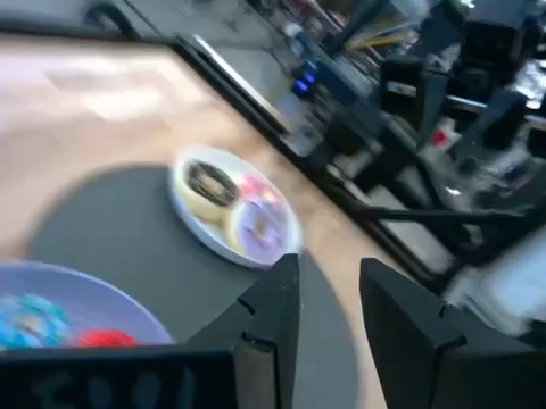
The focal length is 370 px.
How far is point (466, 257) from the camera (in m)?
0.769
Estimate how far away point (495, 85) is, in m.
0.357
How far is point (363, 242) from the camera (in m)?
0.703
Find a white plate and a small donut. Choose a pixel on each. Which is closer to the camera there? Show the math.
White plate: pixel (205, 153), depth ≈ 47.9 cm
Small donut: pixel (205, 185), depth ≈ 43.3 cm
Compare the depths: 43.3 < 47.9
Closer: small donut
